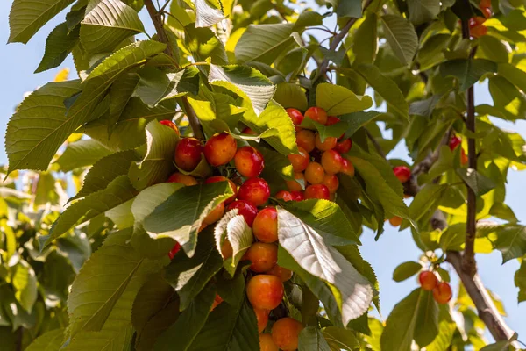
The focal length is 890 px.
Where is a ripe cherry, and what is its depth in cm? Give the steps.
Pixel: (265, 291)
Edge pixels: (246, 288), (282, 295)
Size in the image = sqrt((282 - 246)^2 + (295 - 288)^2) = 37 px
Real size ≈ 2.3 cm
Depth = focal length * real size / size in the image = 890 * 2.3 / 37 = 55.3 cm
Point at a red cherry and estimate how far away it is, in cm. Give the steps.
Pixel: (254, 191)
Edge pixels: (238, 191), (269, 191)
Size in the image = 269 - 238 = 31 px
Real size ≈ 2.1 cm
Depth = focal length * real size / size in the image = 890 * 2.1 / 31 = 60.3 cm
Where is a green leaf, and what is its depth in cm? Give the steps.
Pixel: (324, 264)
Edge pixels: (278, 207), (366, 310)
Size in the image = sqrt((366 - 278)^2 + (310 - 207)^2) = 135 px
Real size ≈ 8.0 cm
Depth = focal length * real size / size in the image = 890 * 8.0 / 135 = 52.7 cm
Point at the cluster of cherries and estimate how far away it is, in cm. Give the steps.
Pixel: (316, 159)
Edge pixels: (313, 197), (320, 108)
Size in the image = sqrt((320 - 313)^2 + (197 - 108)^2) = 89 px
Real size ≈ 7.3 cm
Depth = focal length * real size / size in the image = 890 * 7.3 / 89 = 73.0 cm
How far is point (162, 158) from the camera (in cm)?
59.5
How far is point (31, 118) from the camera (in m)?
0.634
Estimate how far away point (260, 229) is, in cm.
56.6
